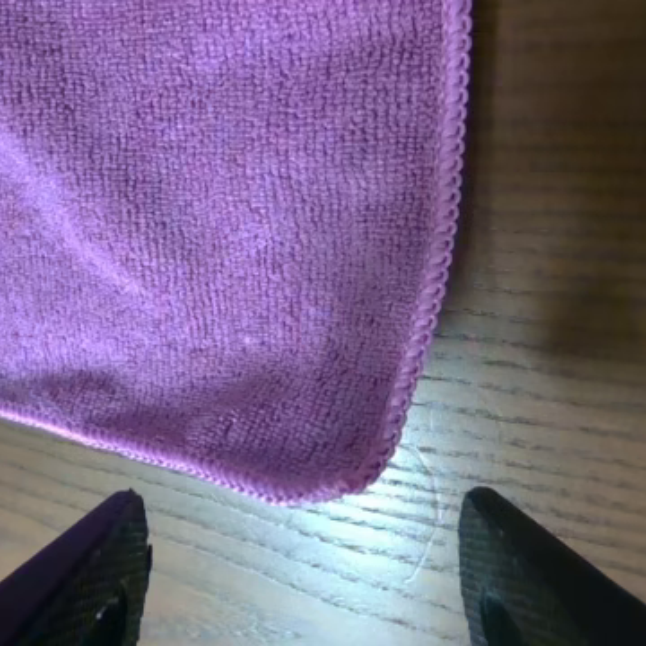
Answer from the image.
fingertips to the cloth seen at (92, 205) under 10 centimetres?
Yes.
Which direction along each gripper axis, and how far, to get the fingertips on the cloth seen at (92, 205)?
Left: 4.5 centimetres / up: 4.1 centimetres / forward: 5.5 centimetres.
